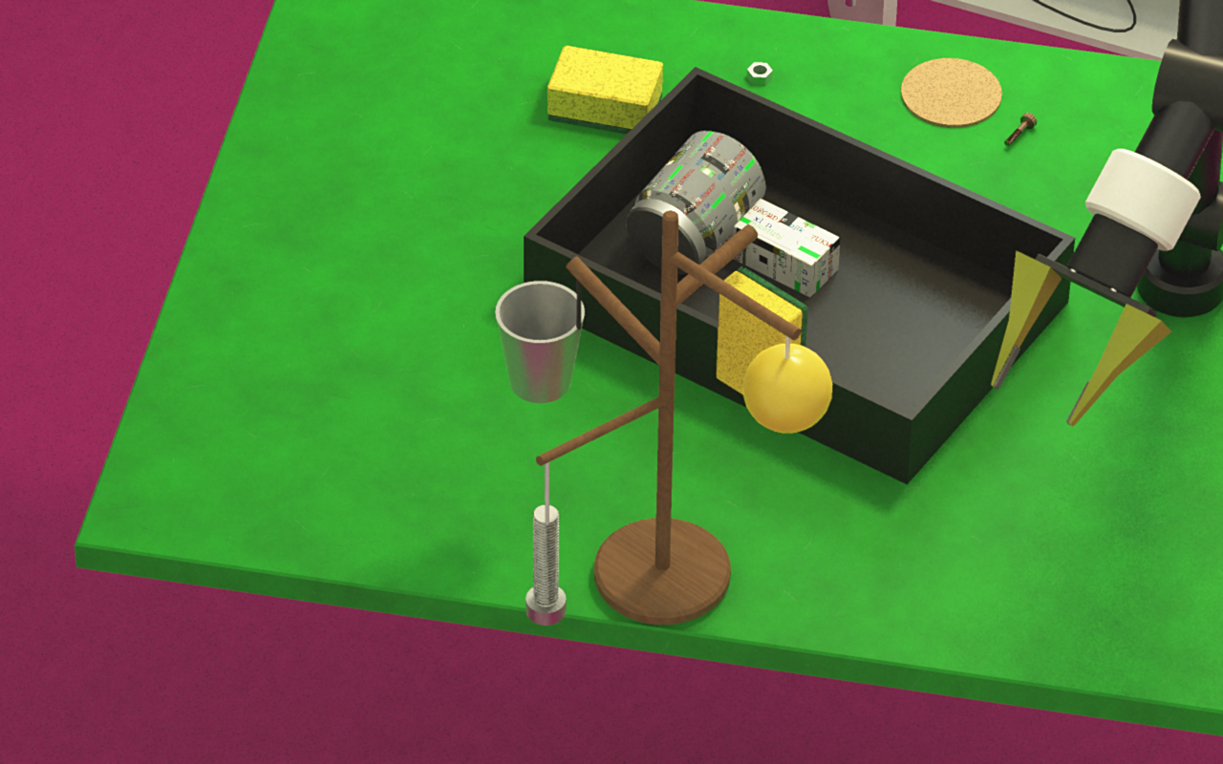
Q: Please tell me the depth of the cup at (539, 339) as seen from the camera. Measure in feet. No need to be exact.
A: around 13ft
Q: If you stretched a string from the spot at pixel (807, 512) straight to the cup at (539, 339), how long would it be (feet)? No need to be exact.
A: around 1ft
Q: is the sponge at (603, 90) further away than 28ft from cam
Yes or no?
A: no
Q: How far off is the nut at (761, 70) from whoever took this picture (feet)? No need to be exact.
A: around 14ft
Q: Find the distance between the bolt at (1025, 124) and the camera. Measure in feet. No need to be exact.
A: around 14ft
